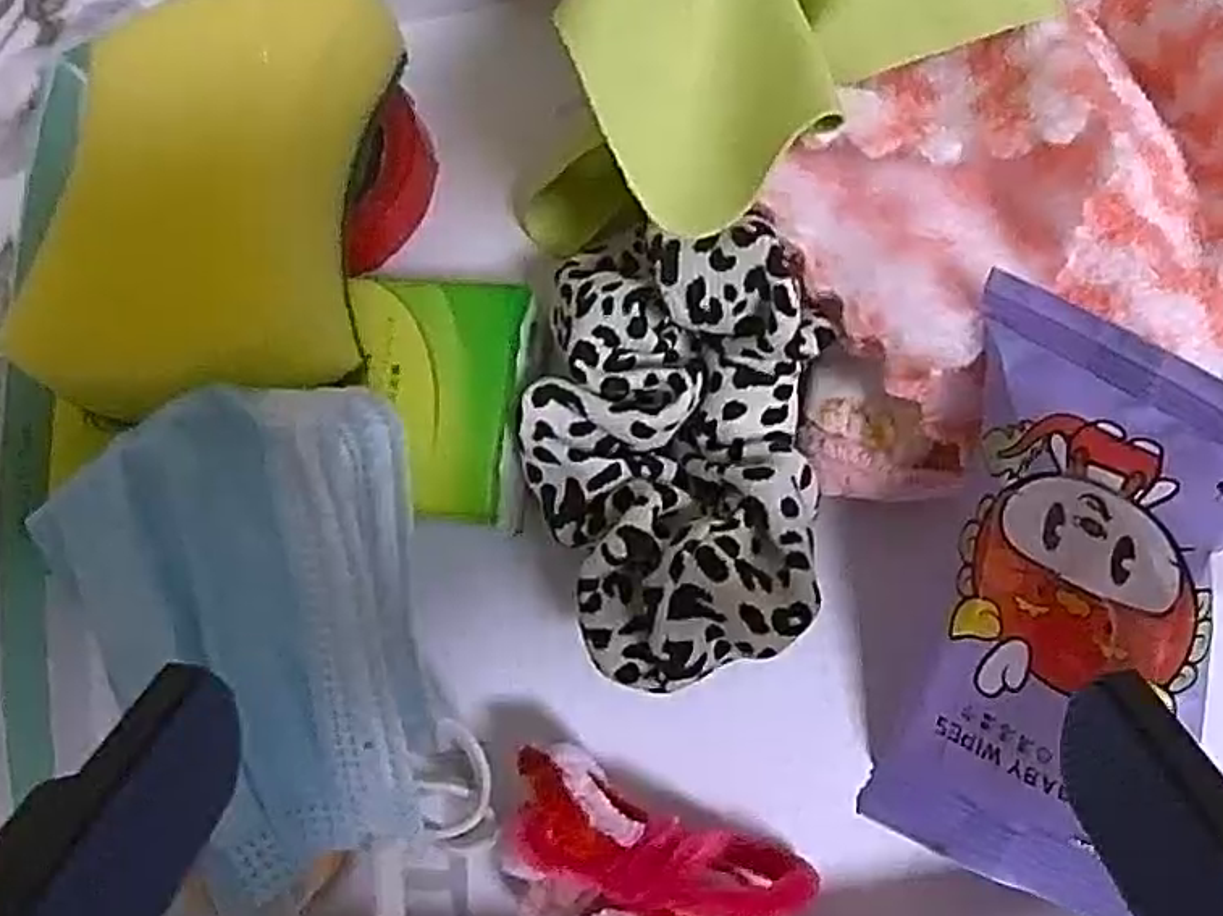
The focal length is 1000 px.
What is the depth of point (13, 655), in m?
0.187
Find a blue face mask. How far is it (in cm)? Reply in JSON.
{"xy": [270, 587], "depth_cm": 15.8}
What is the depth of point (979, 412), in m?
0.163
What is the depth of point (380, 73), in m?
0.202
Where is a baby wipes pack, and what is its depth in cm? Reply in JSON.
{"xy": [1078, 571], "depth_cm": 13.8}
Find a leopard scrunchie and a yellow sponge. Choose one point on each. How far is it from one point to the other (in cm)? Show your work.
Leopard scrunchie: at (674, 449), depth ~ 18.7 cm
Yellow sponge: at (214, 191), depth ~ 17.7 cm
Gap in the image plane ~ 10.1 cm
Depth gap = 18.7 - 17.7 = 1.0 cm
Straight-line distance = sqrt(gap in the image plane**2 + depth gap**2) = sqrt(10.1**2 + 1.0**2) = 10.1 cm
